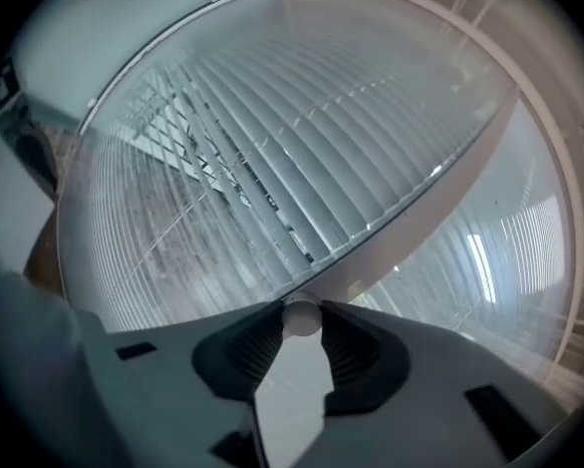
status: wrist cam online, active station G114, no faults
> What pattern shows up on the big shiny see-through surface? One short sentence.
It shows rows of curved, parallel stripes that look like window blinds.
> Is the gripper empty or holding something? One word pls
holding
> Check: the spot at column 362, row 176 nearer than 30 cm to camera? Write 1 for yes and 0 for no.
1
> Where along the depth axis is the spot at column 214, row 162, counting from the camera?
17.9 cm or so.
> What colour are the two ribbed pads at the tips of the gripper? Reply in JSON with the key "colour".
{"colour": "black"}
> Depth reading at the small round white knob at column 302, row 318?
I'd say 10.5 cm.
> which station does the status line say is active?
Station G114
